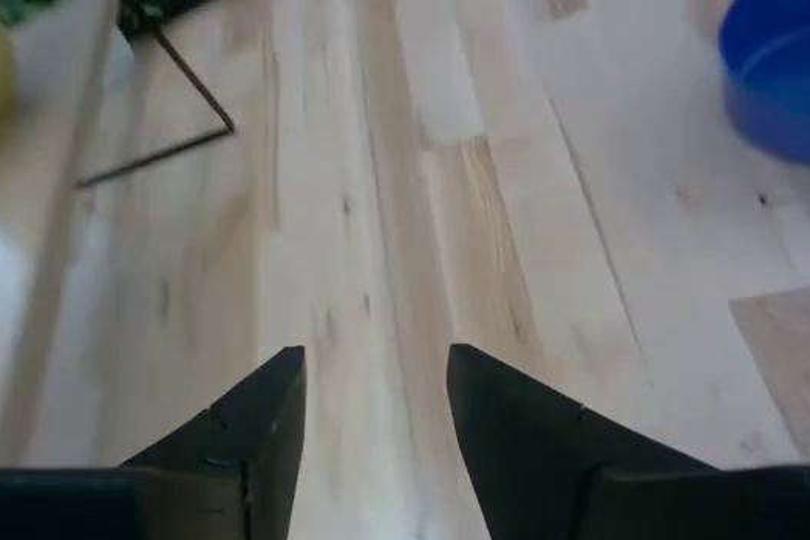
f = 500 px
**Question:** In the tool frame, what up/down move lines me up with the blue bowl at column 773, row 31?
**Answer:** Up 9.2 centimetres

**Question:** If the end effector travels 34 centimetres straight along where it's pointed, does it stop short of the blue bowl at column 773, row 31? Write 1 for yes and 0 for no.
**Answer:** 0

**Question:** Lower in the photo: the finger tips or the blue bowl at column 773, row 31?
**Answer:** The finger tips

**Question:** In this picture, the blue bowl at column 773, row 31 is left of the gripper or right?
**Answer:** Right

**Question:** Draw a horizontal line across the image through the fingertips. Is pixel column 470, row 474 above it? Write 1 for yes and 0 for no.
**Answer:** 0

